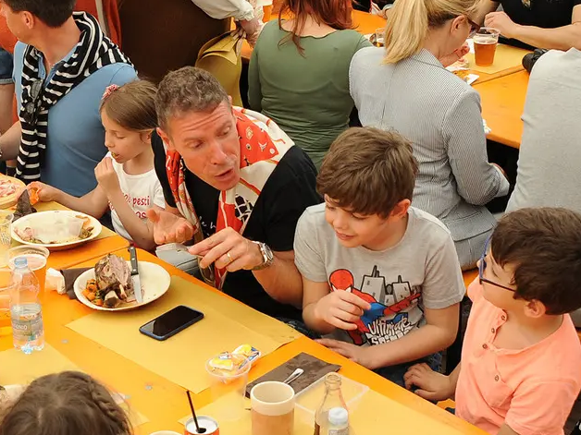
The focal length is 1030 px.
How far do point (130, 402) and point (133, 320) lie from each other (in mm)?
432

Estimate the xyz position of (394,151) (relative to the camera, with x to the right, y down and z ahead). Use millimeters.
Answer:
(260, -167, 2668)

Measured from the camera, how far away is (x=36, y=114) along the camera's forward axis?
3.97 metres

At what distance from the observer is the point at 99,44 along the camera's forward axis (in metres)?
3.91

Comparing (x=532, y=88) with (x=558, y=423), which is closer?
(x=558, y=423)

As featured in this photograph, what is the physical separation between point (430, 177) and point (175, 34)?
5.74 ft

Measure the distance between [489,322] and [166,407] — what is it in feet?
2.75

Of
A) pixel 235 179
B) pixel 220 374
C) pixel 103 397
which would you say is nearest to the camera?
pixel 103 397

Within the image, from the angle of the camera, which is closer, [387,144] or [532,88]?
[387,144]

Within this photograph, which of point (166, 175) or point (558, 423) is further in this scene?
point (166, 175)

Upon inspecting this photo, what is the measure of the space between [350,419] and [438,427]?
0.63 feet

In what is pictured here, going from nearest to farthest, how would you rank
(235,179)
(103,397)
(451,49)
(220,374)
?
(103,397), (220,374), (235,179), (451,49)

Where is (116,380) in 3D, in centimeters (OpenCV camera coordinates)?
(-42, 40, 249)

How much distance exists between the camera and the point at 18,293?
2.71 meters

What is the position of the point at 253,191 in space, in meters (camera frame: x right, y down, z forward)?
(-0.11, -0.08, 3.10)

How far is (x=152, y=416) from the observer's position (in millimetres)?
2348

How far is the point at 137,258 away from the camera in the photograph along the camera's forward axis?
2994mm

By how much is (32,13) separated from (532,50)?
2470 mm

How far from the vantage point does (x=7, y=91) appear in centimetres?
496

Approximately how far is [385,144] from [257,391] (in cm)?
75

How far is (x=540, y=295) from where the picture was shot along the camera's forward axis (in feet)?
8.01

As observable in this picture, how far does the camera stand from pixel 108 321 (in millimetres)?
2788

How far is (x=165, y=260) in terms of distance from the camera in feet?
11.4
